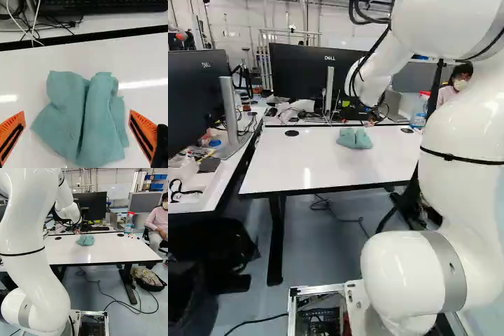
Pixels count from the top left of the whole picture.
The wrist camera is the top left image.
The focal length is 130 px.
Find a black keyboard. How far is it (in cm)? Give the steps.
Position in the image: (101, 1)
Edge pixels: (41, 2), (167, 0)
Span in the image = √((167 - 41)² + (2 - 0)²) = 126 px
Real span ≈ 41.7 cm
Distance from the camera = focal length · real span / span in the image = 130 · 41.7 / 126 = 43.0 cm
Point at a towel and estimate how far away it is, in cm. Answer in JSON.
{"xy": [85, 124], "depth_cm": 28.0}
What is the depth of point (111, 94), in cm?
30.9
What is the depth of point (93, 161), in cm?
25.8
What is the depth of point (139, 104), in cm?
32.4
